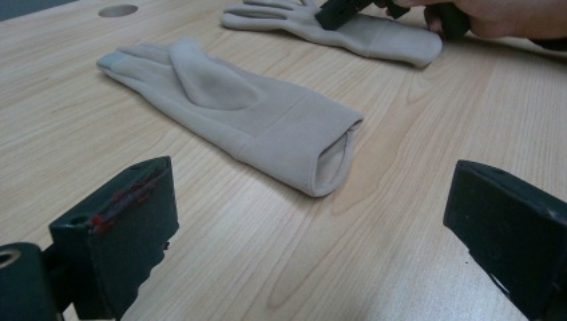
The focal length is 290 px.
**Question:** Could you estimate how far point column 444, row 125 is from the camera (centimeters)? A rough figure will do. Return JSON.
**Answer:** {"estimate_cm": 21}

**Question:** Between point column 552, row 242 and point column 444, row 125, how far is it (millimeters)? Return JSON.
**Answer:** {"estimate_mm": 172}

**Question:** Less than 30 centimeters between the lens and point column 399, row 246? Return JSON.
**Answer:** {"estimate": true}

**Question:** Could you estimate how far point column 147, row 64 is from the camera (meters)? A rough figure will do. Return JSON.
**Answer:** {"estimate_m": 0.25}

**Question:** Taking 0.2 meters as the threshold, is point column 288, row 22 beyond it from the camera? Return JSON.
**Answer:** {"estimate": true}

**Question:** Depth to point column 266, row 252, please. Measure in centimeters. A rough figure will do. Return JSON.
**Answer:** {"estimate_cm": 14}

